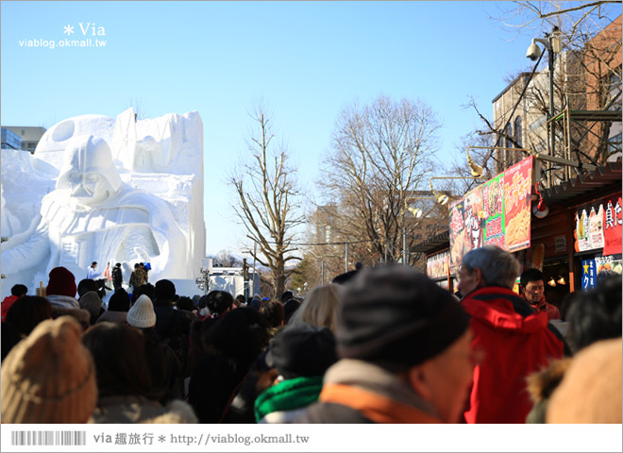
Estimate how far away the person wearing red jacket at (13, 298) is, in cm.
640.6
